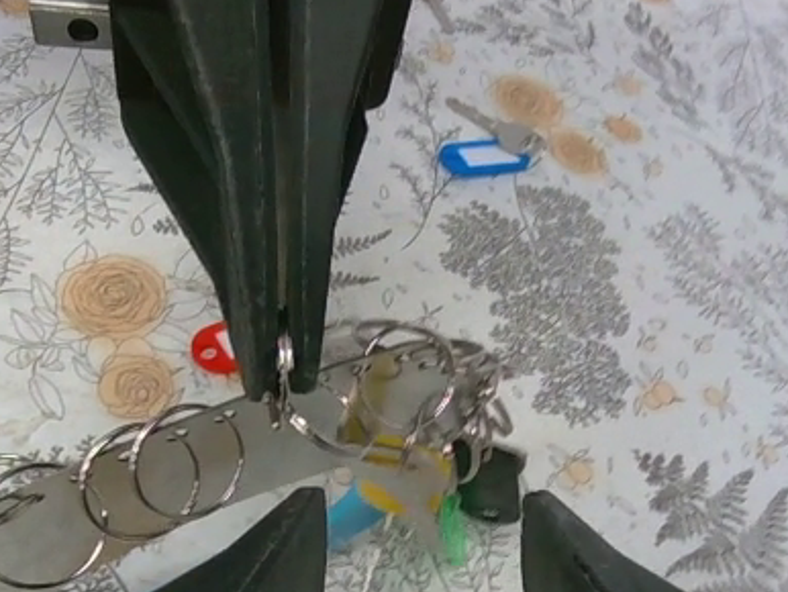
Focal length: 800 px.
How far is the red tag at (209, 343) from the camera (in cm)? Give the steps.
True span ≈ 2.0 cm
Edges: (205, 326), (218, 374)
Span in the image = √((218 - 205)² + (374 - 326)²) = 50 px
Depth = focal length × true span / span in the image = 800 × 2.0 / 50 = 32.0 cm
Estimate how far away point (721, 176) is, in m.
0.423
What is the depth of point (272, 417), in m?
0.149
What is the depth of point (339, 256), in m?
0.338
